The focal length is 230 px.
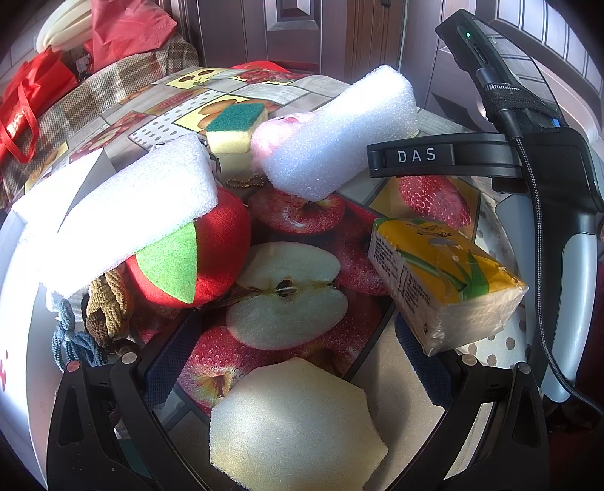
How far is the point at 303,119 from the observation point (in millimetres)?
144

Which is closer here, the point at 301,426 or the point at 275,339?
the point at 301,426

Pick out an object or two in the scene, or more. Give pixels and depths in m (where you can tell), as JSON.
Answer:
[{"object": "red plush apple", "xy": [211, 249], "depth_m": 0.087}, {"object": "white box", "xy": [38, 234]}, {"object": "white foam block", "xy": [132, 215], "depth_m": 0.064}, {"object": "green-topped scouring sponge", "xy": [236, 125], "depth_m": 0.175}, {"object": "pink plush", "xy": [270, 132], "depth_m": 0.137}, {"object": "fruit-print tablecloth", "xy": [287, 298], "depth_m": 0.117}]

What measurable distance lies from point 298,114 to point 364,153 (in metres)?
0.063

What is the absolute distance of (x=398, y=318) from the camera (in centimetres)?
10.2

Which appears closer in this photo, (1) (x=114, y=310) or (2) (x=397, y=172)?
(1) (x=114, y=310)

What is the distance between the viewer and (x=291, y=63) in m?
0.568

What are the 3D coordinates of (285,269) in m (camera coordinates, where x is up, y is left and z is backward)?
(-0.012, 0.007, -0.127)

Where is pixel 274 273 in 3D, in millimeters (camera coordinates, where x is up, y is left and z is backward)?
(-14, 13, -125)

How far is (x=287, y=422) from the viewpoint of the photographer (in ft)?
0.210

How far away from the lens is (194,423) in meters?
0.080

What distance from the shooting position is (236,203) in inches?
4.12

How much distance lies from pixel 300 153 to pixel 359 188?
60 millimetres

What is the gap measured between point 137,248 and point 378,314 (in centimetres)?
11.3

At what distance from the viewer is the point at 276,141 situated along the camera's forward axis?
0.435ft

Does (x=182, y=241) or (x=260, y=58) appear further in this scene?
(x=260, y=58)

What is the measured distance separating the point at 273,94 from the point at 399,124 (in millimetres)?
223

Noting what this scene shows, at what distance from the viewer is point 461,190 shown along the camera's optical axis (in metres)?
0.167
